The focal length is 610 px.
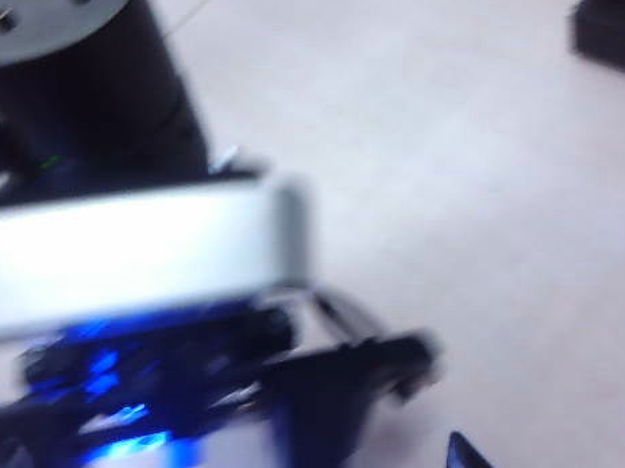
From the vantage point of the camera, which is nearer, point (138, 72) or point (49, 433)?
point (49, 433)

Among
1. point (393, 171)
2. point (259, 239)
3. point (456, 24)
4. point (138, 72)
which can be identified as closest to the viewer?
point (259, 239)

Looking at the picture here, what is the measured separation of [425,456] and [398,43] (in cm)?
25.1

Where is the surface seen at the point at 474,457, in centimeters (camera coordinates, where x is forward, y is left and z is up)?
(9.2, -2.4, -3.3)

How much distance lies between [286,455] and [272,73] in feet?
1.041

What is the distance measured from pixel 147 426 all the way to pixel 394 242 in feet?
0.545

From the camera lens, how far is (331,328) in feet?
0.985

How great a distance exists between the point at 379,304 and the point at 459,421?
2.60 inches

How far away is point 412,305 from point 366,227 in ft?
0.178

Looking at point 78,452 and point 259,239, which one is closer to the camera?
point 259,239

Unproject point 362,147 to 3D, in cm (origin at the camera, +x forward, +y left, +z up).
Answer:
(35.4, -2.9, 5.0)

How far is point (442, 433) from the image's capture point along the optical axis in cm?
25.1

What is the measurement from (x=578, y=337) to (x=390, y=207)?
0.113 metres

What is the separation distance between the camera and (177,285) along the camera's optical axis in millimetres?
106

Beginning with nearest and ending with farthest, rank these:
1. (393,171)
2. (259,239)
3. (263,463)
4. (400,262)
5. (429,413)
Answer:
1. (259,239)
2. (429,413)
3. (263,463)
4. (400,262)
5. (393,171)

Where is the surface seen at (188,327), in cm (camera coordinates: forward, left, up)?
(18.1, 3.6, -2.7)

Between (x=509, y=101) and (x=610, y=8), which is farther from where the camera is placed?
(x=509, y=101)

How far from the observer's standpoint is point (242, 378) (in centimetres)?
18.2

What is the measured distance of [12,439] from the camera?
0.504 feet

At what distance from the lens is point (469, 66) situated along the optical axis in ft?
1.148

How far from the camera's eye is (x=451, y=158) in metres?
0.321

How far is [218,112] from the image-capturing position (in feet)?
1.426

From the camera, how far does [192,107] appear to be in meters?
0.209
